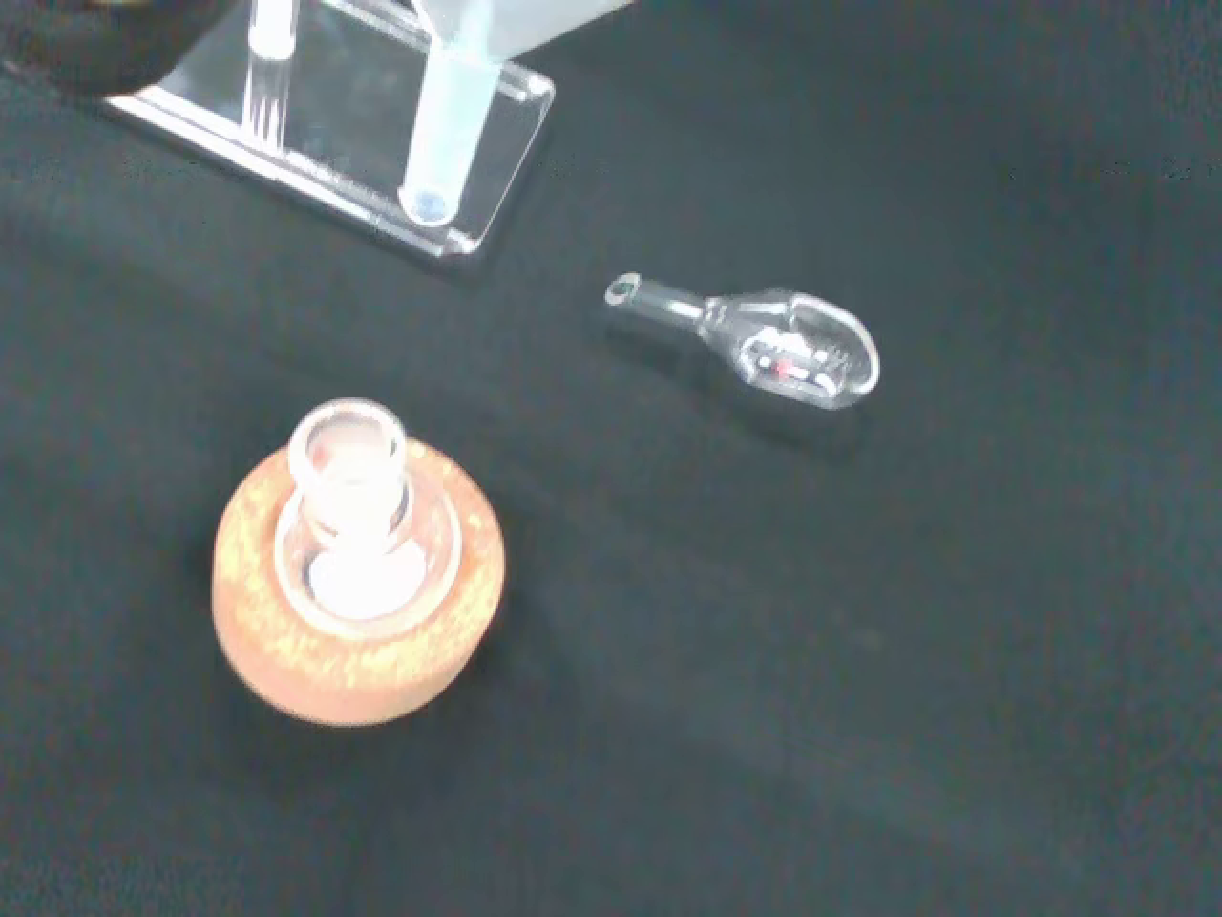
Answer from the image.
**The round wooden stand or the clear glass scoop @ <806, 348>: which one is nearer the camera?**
The round wooden stand

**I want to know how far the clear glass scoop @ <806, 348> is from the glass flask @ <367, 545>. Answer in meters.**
0.202m

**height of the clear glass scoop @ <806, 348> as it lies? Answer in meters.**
0.021m

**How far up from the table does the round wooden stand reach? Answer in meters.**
0.030m

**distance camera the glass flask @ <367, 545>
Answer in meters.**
0.310m

